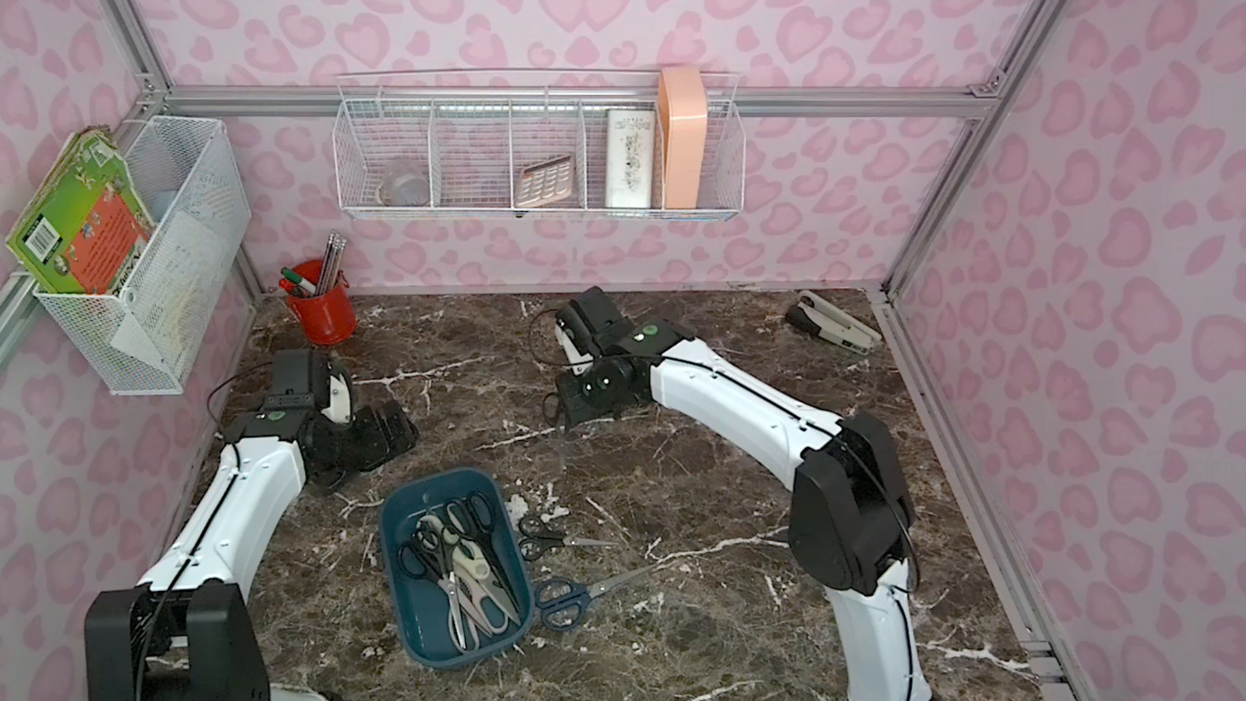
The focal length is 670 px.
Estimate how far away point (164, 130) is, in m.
0.92
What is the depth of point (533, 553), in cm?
91.7
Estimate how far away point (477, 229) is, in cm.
117.5
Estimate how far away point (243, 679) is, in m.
0.44
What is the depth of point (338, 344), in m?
1.18
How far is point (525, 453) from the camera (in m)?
1.02
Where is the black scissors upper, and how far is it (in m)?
(472, 516), 0.929 m
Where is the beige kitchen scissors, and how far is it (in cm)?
(461, 550), 90.0 cm
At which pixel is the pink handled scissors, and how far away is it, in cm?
(490, 613), 85.7 cm
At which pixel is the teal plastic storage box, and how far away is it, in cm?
(408, 495), 91.4 cm
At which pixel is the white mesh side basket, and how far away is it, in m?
(146, 333), 0.734 m
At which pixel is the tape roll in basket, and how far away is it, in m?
(399, 190), 0.949 m
